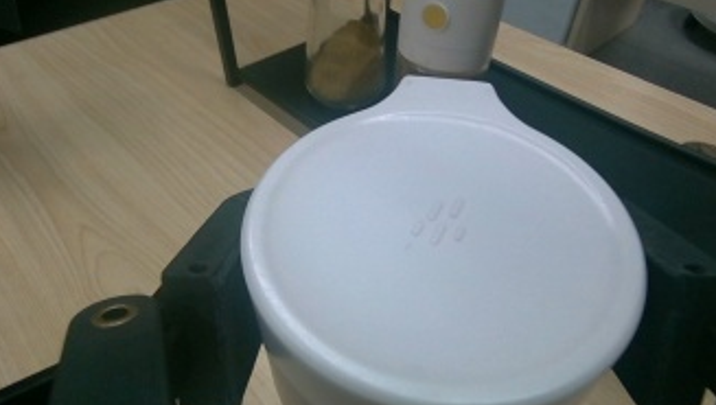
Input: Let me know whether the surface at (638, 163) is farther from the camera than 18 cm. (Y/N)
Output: Y
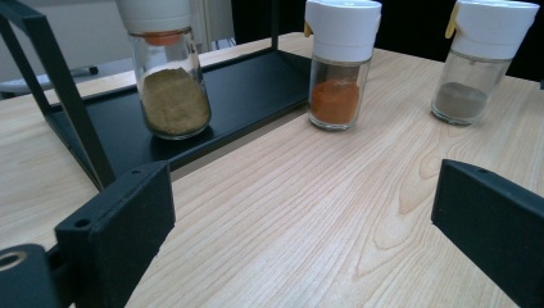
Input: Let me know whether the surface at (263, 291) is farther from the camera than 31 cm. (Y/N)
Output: N
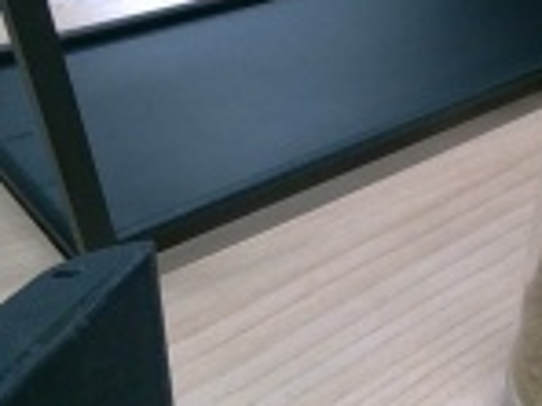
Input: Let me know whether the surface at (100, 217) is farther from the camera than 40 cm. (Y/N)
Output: N
